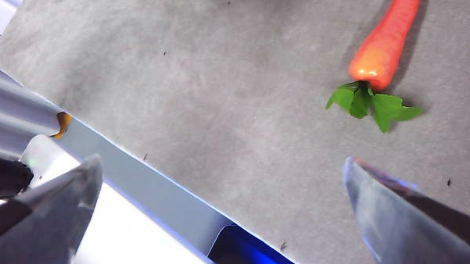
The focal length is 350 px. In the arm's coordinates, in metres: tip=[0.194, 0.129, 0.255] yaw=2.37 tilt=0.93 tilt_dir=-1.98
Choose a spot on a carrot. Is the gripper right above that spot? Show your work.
Carrot: pixel (384, 46)
Going straight down, the gripper lands at: (337, 237)
Gap right in the image ~ 0.075 m
Gap up in the image ~ 0.168 m
Image right, in the arm's axes = (cos(yaw), sin(yaw)) = (cos(2.37), sin(2.37)) = (-0.717, 0.697)
Image up, in the arm's axes = (-sin(yaw), cos(yaw)) = (-0.697, -0.717)
Move = gap right * image right + gap up * image up = 0.075 * (-0.717, 0.697) + 0.168 * (-0.697, -0.717) = (-0.171, -0.068) m
Target = tip + move = (0.194, 0.129) + (-0.171, -0.068) = (0.023, 0.061) m
Length of the move = sqrt((-0.171)**2 + (-0.068)**2) = 0.184 m
Lined up (within 0.02 m)? 0.184 >= 0.02, so no
